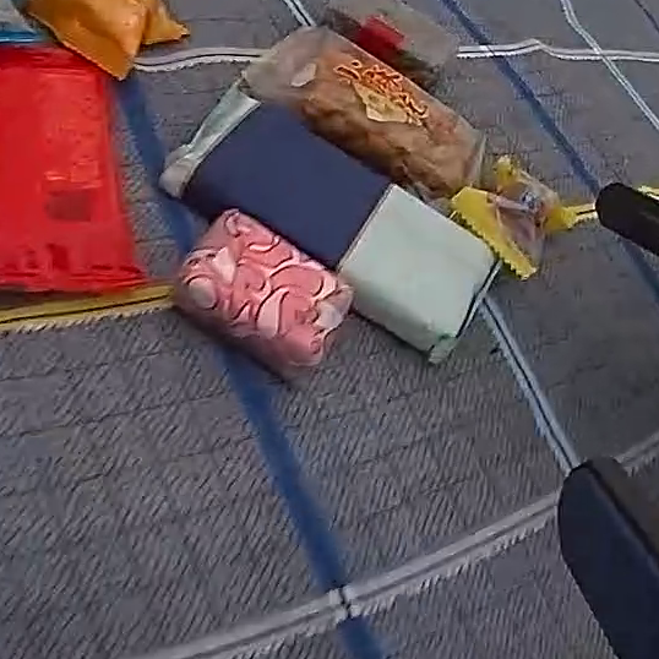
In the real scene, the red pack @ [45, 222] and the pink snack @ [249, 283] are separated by 6.7 centimeters, point to point.
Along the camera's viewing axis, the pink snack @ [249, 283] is 22.6 centimeters out.
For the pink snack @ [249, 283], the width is 4.9 centimeters.
